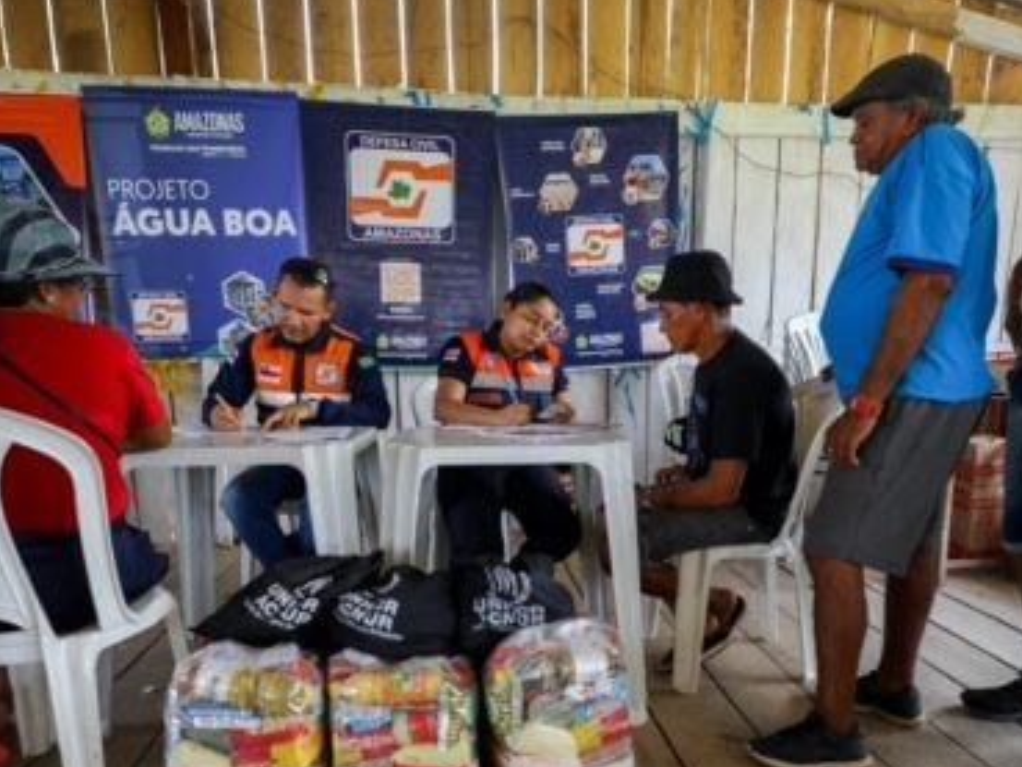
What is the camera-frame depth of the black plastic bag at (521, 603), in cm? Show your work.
Opposite edges: (458, 646), (570, 591)
Physical span parallel to the image plane ≈ 25.1 cm
Span in pixels = √((570 − 458)² + (646 − 591)²) = 125 px
Focal length ≈ 750 px
Depth = focal length × physical span ÷ span in pixels = 750 × 25.1 ÷ 125 = 150.6 cm
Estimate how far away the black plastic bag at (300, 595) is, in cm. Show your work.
Opposite edges: (193, 633), (381, 554)
Physical span parallel to the image plane ≈ 39.9 cm
Span in pixels = √((381 − 193)² + (633 − 554)²) = 204 px
Depth = focal length × physical span ÷ span in pixels = 750 × 39.9 ÷ 204 = 146.7 cm
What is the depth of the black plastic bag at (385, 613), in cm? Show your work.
Opposite edges: (329, 614), (456, 614)
Physical span parallel to the image plane ≈ 24.3 cm
Span in pixels = 456 − 329 = 127 px
Depth = focal length × physical span ÷ span in pixels = 750 × 24.3 ÷ 127 = 143.5 cm
